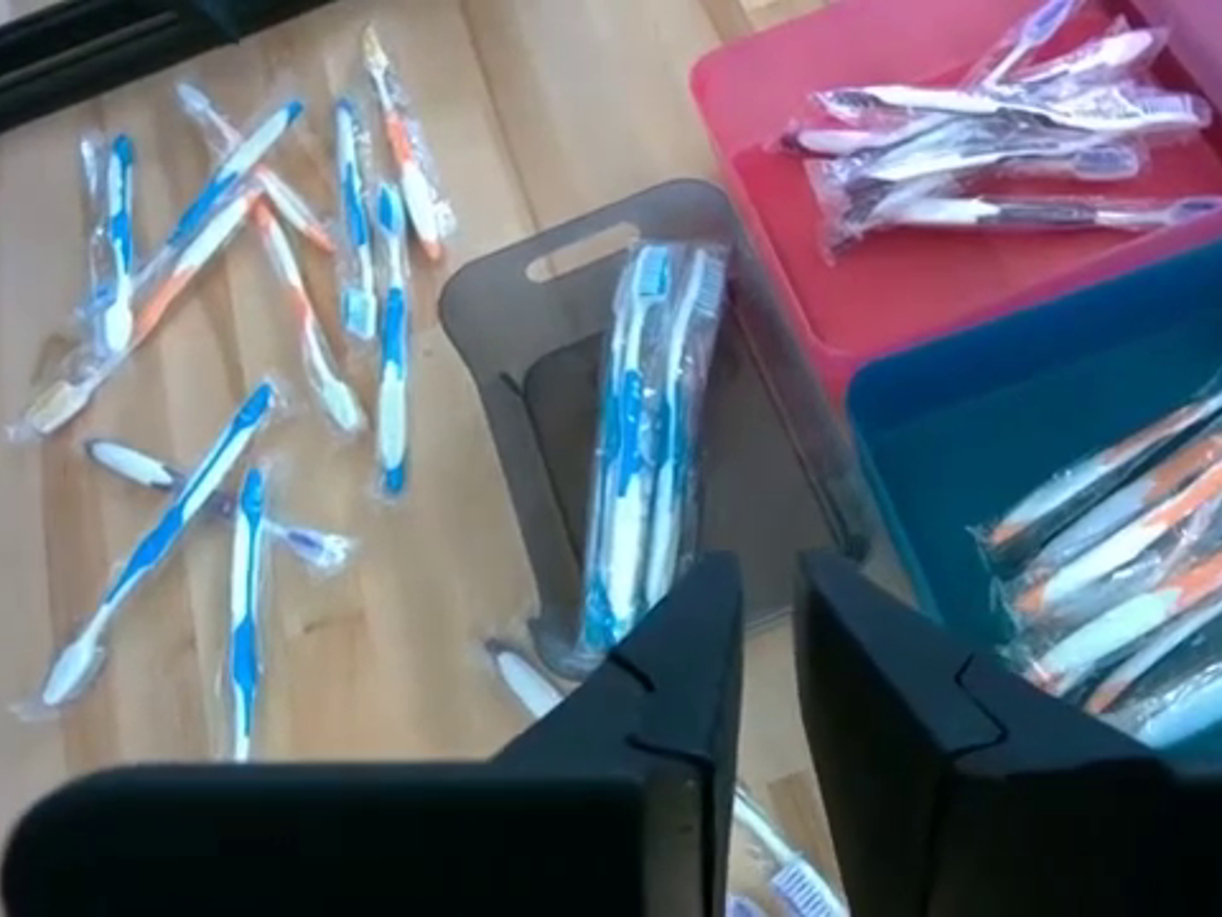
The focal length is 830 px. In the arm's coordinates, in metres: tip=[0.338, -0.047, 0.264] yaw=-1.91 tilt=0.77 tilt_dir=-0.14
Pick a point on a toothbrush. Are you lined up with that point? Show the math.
Toothbrush: pixel (77, 663)
Going straight down, the gripper lands at: (851, 730)
Offset right in the picture: about -0.372 m
Offset up in the picture: about 0.032 m
Picture right, in the arm's axes = (cos(yaw), sin(yaw)) = (cos(-1.91), sin(-1.91)) = (-0.333, -0.943)
Picture up, in the arm's axes = (-sin(yaw), cos(yaw)) = (0.943, -0.333)
Move = offset right * picture right + offset up * picture up = -0.372 * (-0.333, -0.943) + 0.032 * (0.943, -0.333) = (0.154, 0.340) m
New position = tip + move = (0.338, -0.047) + (0.154, 0.340) = (0.492, 0.293) m
Distance to move = sqrt(0.154^2 + 0.340^2) = 0.373 m
Lined up (within 0.02 m)? 0.373 >= 0.02, so no
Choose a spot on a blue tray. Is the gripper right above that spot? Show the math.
Blue tray: pixel (981, 408)
Going straight down, the gripper lands at: (851, 730)
Offset right in the picture: about 0.070 m
Offset up in the picture: about 0.144 m
Picture right, in the arm's axes = (cos(yaw), sin(yaw)) = (cos(-1.91), sin(-1.91)) = (-0.333, -0.943)
Picture up, in the arm's axes = (-sin(yaw), cos(yaw)) = (0.943, -0.333)
Move = offset right * picture right + offset up * picture up = 0.070 * (-0.333, -0.943) + 0.144 * (0.943, -0.333) = (0.112, -0.114) m
New position = tip + move = (0.338, -0.047) + (0.112, -0.114) = (0.450, -0.161) m
Distance to move = sqrt(0.112^2 + (-0.114)^2) = 0.160 m
Lined up (within 0.02 m)? 0.160 >= 0.02, so no
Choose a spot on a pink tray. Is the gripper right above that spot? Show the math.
Pink tray: pixel (915, 284)
Going straight down, the gripper lands at: (851, 730)
Offset right in the picture: about 0.046 m
Offset up in the picture: about 0.215 m
Picture right, in the arm's axes = (cos(yaw), sin(yaw)) = (cos(-1.91), sin(-1.91)) = (-0.333, -0.943)
Picture up, in the arm's axes = (-sin(yaw), cos(yaw)) = (0.943, -0.333)
Move = offset right * picture right + offset up * picture up = 0.046 * (-0.333, -0.943) + 0.215 * (0.943, -0.333) = (0.187, -0.115) m
New position = tip + move = (0.338, -0.047) + (0.187, -0.115) = (0.525, -0.162) m
Distance to move = sqrt(0.187^2 + (-0.115)^2) = 0.220 m
Lined up (within 0.02 m)? 0.220 >= 0.02, so no
